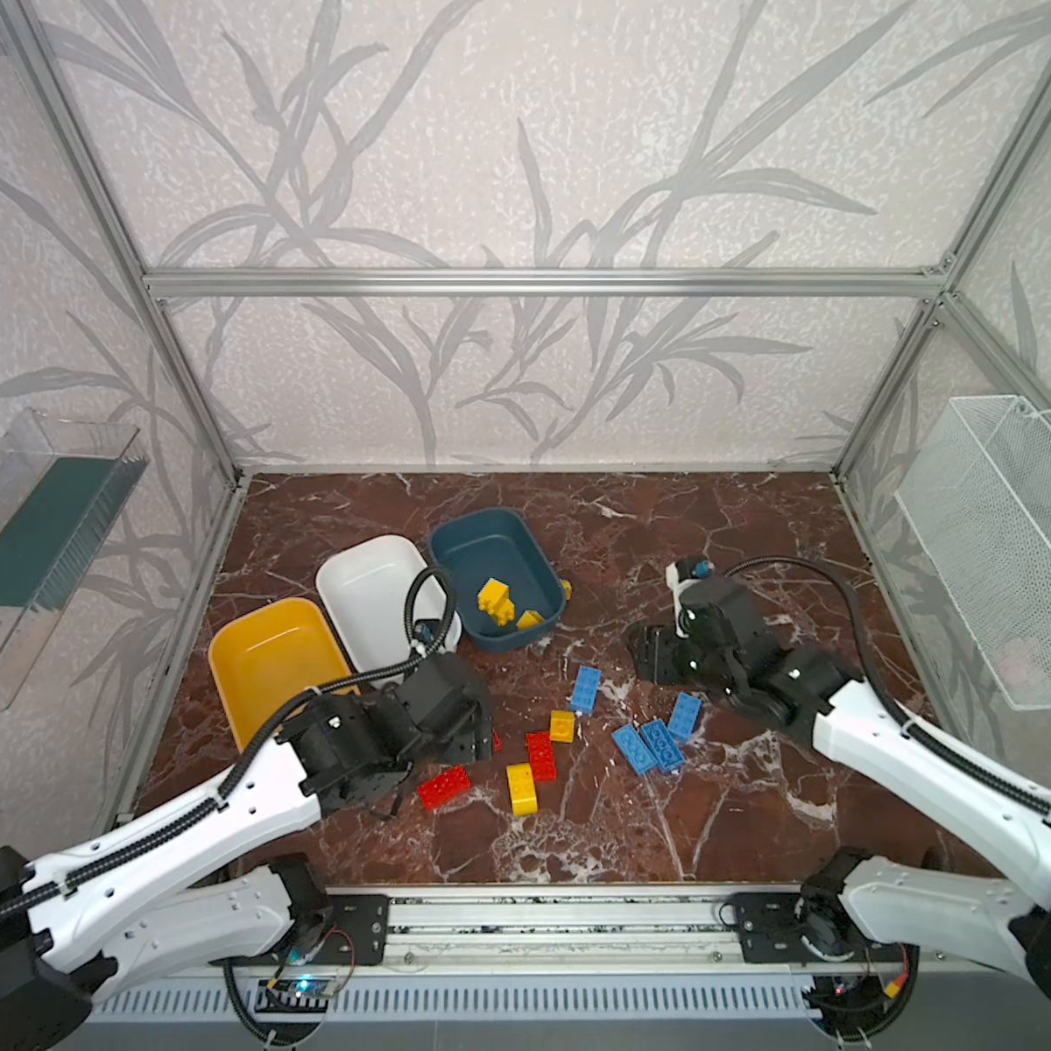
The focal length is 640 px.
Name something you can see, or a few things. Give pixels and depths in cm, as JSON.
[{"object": "red lego brick", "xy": [452, 783], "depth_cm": 84.3}, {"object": "yellow lego brick", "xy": [521, 781], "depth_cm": 84.3}, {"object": "small yellow lego", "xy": [561, 730], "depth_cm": 89.4}, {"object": "blue lego brick", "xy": [587, 689], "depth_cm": 93.5}, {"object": "blue lego brick", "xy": [683, 720], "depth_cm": 90.3}, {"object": "red lego brick", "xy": [543, 755], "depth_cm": 86.3}]
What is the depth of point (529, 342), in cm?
106.8
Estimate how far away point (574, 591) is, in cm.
104.3
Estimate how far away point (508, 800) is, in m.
0.838
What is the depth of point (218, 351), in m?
1.069
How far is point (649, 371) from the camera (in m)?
1.121
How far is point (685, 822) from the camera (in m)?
0.829
